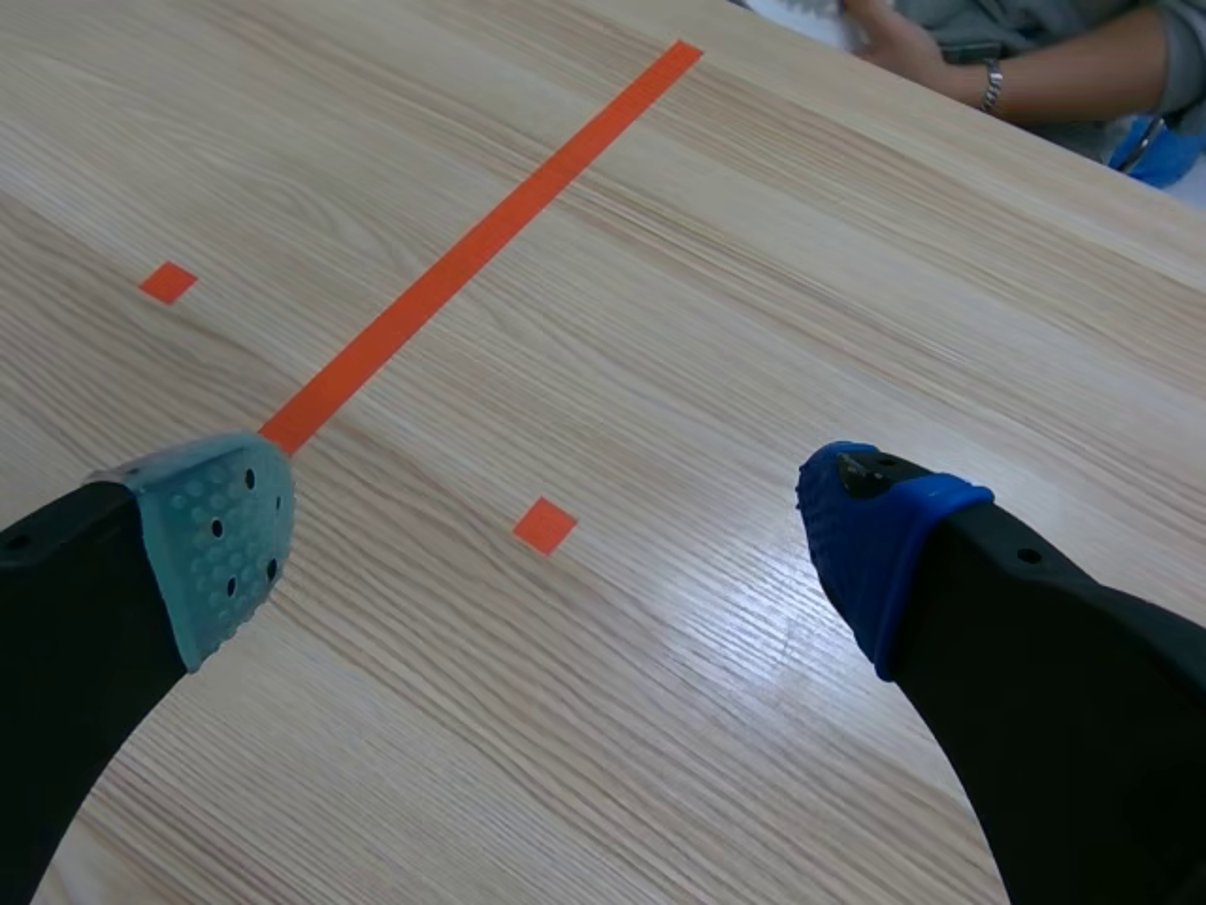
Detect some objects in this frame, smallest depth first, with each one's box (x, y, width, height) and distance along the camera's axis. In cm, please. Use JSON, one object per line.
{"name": "orange tape square", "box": [513, 498, 64, 58], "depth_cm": 31.1}
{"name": "orange tape strip", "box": [260, 41, 443, 413], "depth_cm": 31.9}
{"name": "orange tape square", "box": [139, 262, 59, 43], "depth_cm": 34.9}

